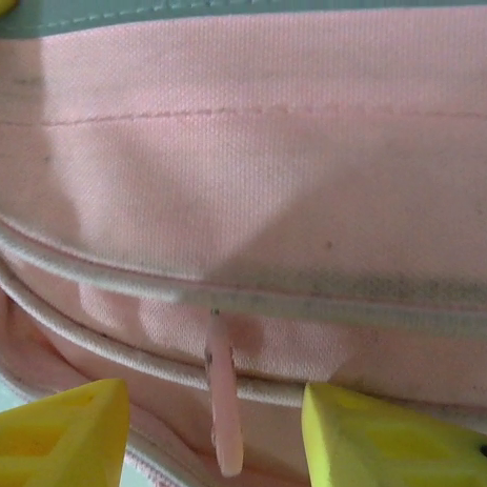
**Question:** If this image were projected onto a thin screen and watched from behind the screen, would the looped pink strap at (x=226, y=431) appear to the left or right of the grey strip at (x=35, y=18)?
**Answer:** left

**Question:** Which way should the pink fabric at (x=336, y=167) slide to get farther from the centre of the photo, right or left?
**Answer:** right

